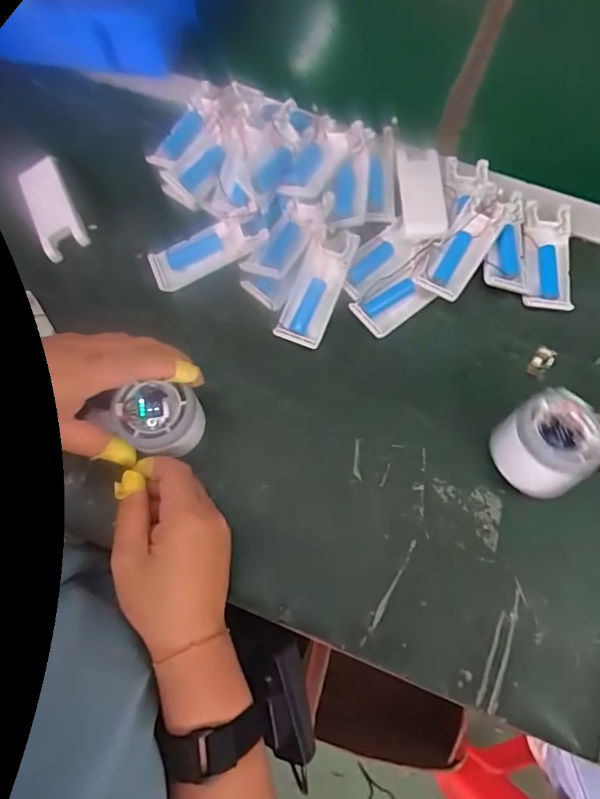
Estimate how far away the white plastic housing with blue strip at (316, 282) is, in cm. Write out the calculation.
Edges: (341, 231), (294, 343)
Actual span ≈ 10.4 cm
Span in the image = sqrt((341 - 294)^2 + (343 - 231)^2) = 121 px
Focal length ≈ 480 px
Depth = focal length * actual span / span in the image = 480 * 10.4 / 121 = 41.3 cm
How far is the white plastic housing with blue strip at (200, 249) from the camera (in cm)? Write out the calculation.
Edges: (153, 275), (267, 223)
Actual span ≈ 11.1 cm
Span in the image = sqrt((267 - 153)^2 + (275 - 223)^2) = 125 px
Depth = focal length * actual span / span in the image = 480 * 11.1 / 125 = 42.6 cm
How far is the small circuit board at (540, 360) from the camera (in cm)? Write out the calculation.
Edges: (550, 349), (533, 376)
Actual span ≈ 2.7 cm
Span in the image = sqrt((550 - 533)^2 + (376 - 349)^2) = 32 px
Depth = focal length * actual span / span in the image = 480 * 2.7 / 32 = 40.5 cm
